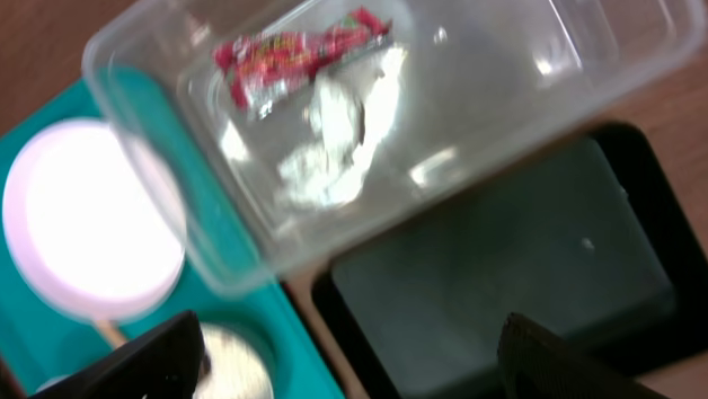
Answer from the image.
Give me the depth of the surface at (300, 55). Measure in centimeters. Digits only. 27.2
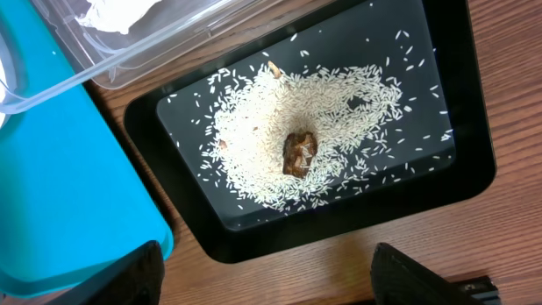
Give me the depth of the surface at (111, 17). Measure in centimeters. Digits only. 21.1
